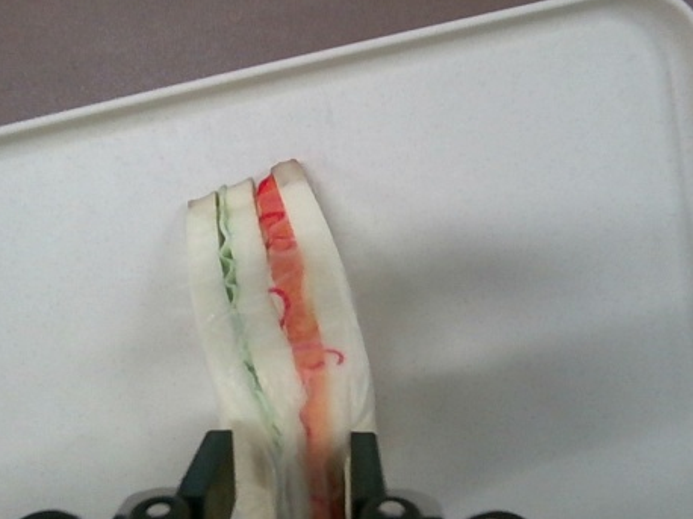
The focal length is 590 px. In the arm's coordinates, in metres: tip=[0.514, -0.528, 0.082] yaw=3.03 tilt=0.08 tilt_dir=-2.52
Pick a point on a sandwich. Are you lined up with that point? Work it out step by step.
Sandwich: at (282, 341)
Spot straight below the gripper: (293, 454)
Error right in the picture ~ -0.003 m
Error up in the picture ~ 0.030 m
Picture right, in the arm's axes = (cos(yaw), sin(yaw)) = (cos(3.03), sin(3.03)) = (-0.994, 0.111)
Picture up, in the arm's axes = (-sin(yaw), cos(yaw)) = (-0.111, -0.994)
Move = error right * picture right + error up * picture up = -0.003 * (-0.994, 0.111) + 0.030 * (-0.111, -0.994) = (0.000, -0.030) m
Goal = tip + move = (0.514, -0.528) + (0.000, -0.030) = (0.514, -0.558) m
Length of the move = sqrt(0.000**2 + (-0.030)**2) = 0.030 m
Lined up (within 0.02 m)? 0.030 >= 0.02, so no
